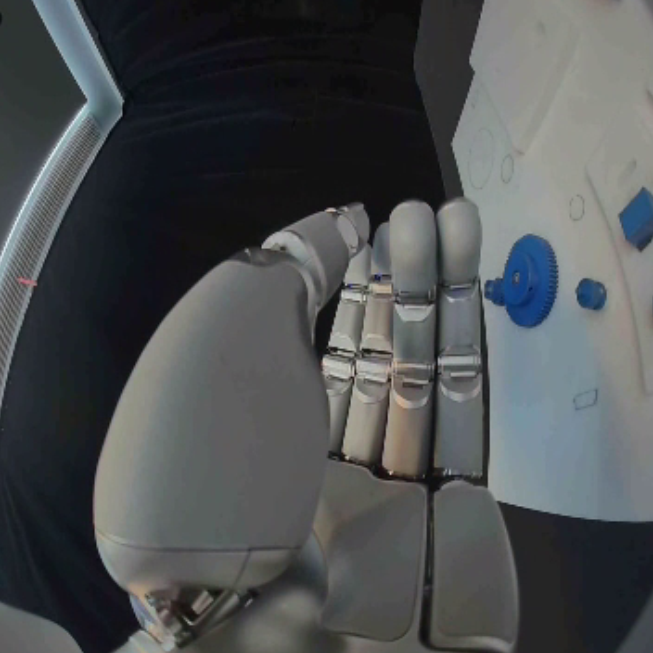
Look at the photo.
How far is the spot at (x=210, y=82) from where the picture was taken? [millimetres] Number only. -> 907
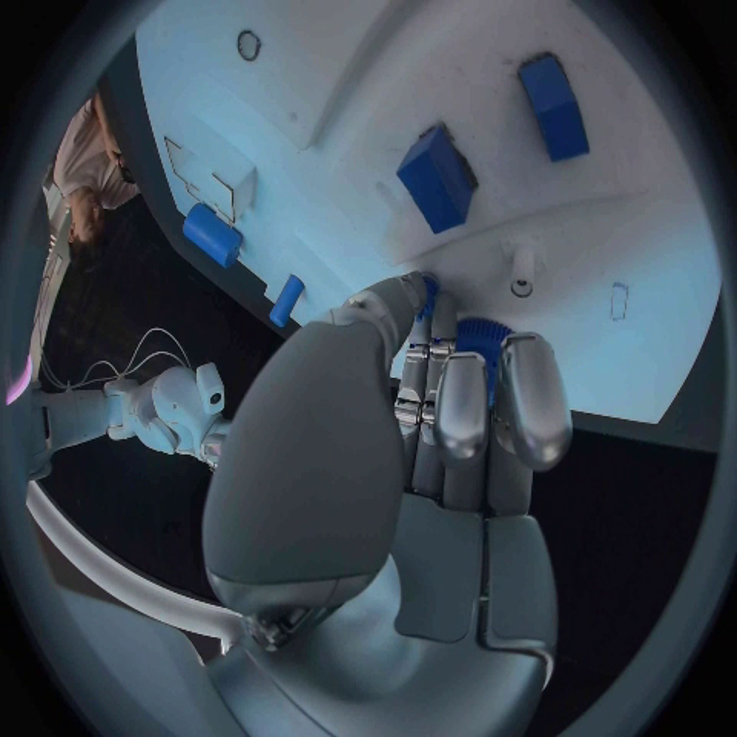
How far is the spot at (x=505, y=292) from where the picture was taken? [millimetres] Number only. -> 89
